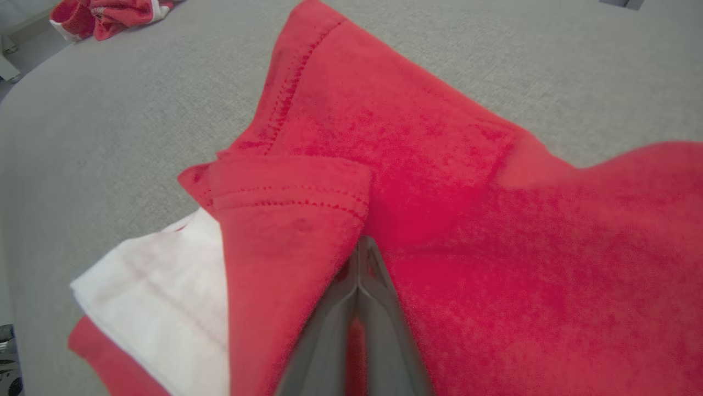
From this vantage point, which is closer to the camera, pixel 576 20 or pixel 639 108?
pixel 639 108

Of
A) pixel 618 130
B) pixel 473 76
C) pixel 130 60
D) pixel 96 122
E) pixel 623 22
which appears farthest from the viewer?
pixel 130 60

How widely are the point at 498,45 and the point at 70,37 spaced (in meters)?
0.525

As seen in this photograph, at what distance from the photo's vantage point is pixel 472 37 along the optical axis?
17.3 centimetres

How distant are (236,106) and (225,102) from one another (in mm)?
12

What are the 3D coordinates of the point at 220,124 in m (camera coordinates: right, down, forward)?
(-0.080, -0.058, 0.163)

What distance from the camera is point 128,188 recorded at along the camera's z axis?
15.6cm

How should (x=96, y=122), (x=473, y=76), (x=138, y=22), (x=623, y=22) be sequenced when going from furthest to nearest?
(x=138, y=22) > (x=96, y=122) > (x=623, y=22) > (x=473, y=76)

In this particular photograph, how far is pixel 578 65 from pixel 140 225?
0.252 m

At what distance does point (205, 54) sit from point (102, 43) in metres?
0.208

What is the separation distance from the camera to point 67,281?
137 mm

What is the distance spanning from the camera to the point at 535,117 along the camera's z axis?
0.125m

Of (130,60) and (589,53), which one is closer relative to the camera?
(589,53)

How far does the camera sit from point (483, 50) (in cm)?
16.3

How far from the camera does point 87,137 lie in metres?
0.196

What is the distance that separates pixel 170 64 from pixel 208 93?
7.9 cm

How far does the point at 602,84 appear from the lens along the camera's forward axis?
13.3 cm

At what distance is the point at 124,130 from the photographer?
18.6 centimetres

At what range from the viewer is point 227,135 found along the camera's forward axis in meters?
0.156

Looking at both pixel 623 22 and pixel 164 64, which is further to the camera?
pixel 164 64

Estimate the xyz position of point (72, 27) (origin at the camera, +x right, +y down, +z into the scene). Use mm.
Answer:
(-363, -251, 326)

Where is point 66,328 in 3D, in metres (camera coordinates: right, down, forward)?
(-0.138, 0.052, 0.124)

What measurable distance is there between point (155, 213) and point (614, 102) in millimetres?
237
